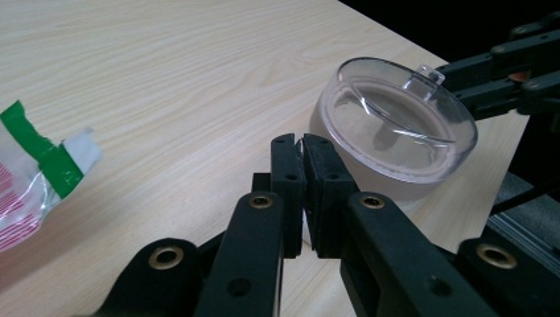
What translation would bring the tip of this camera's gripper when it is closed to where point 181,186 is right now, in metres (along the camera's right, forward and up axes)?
(-0.081, 0.096, -0.018)

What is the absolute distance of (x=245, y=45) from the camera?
349 millimetres

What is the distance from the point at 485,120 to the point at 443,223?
0.642ft

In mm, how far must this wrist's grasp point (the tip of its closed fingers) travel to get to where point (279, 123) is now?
166

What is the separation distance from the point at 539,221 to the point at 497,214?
0.178 meters

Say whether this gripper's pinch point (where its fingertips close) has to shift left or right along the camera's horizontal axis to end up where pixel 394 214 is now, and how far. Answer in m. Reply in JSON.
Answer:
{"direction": "right", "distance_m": 0.018}

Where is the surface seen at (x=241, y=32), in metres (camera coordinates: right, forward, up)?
(-0.050, 0.369, 0.163)

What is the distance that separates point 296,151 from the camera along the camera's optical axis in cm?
10.4

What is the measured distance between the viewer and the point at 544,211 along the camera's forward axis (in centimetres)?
115.6

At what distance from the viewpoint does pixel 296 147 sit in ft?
0.361

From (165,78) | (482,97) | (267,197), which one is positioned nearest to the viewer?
(267,197)

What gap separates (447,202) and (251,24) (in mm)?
320

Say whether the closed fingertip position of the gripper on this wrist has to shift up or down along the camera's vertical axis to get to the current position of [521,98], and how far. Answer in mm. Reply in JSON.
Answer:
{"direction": "up", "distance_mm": 38}

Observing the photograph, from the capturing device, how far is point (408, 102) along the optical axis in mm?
168

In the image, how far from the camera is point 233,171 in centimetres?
22.6

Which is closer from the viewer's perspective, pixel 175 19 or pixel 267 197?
pixel 267 197

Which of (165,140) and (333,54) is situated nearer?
(165,140)

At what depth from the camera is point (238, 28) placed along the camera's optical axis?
37.4cm

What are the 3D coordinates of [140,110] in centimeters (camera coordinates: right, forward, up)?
(-12.0, 24.7, 4.2)

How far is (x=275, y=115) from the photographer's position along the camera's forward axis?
0.279 meters

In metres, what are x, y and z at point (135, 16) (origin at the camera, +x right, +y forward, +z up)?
(-0.173, 0.339, 0.170)

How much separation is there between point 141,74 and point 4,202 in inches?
7.80

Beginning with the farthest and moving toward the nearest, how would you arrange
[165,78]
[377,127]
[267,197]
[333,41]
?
[333,41] → [165,78] → [377,127] → [267,197]

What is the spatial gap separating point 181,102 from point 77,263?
153mm

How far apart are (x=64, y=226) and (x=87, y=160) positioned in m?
0.092

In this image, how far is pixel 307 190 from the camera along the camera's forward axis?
9.4 centimetres

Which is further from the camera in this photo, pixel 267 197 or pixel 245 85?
pixel 245 85
